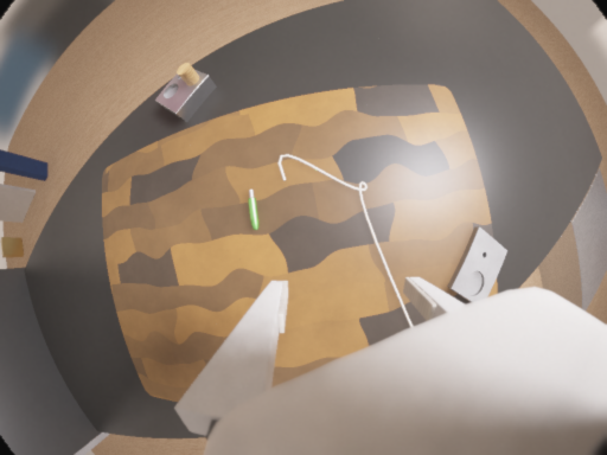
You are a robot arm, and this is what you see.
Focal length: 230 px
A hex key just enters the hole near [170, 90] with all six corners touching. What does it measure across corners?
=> Around 27 mm
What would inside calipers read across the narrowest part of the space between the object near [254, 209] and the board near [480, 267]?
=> Around 249 mm
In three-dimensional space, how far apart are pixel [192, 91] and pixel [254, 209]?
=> Around 196 mm
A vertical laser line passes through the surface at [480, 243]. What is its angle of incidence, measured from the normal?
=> Around 1°
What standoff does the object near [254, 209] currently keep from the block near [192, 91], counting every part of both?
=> Around 158 mm
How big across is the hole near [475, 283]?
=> Around 34 mm
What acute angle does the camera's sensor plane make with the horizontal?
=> Around 5°
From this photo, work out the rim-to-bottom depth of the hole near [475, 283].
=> Around 5 mm
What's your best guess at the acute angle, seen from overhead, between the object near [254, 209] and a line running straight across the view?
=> Around 81°
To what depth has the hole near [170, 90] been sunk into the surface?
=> Around 9 mm
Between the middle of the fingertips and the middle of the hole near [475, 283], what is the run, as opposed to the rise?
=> Around 194 mm
